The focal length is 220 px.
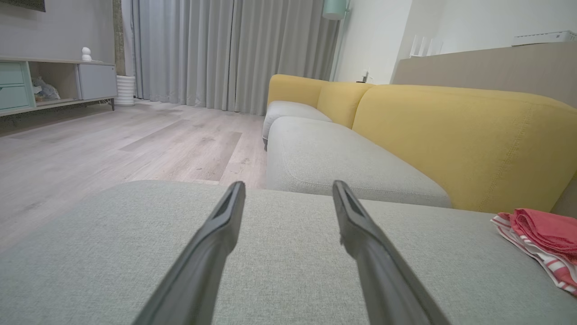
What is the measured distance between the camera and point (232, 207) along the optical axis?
8.7 cm

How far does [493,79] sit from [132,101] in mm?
3476

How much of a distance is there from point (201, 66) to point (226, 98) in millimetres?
568

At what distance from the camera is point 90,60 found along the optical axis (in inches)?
84.12

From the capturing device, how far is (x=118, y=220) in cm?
29.9

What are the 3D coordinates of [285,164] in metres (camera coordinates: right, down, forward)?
(-0.010, -0.025, 0.730)

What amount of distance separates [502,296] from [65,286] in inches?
18.75

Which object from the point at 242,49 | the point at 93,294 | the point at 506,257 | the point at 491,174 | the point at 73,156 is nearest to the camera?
the point at 93,294

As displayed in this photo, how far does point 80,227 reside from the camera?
0.915 feet

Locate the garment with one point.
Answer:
[543, 239]

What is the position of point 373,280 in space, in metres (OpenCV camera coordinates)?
(0.025, 0.032, 0.064)

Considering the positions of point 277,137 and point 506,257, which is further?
point 277,137

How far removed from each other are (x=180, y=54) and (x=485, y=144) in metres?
3.732

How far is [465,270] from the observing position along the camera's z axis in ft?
0.932

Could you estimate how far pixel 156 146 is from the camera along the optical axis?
5.224ft

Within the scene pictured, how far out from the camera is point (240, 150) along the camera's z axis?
1.818 meters

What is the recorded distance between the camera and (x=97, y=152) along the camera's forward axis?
1.340m

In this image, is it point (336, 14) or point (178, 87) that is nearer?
point (336, 14)
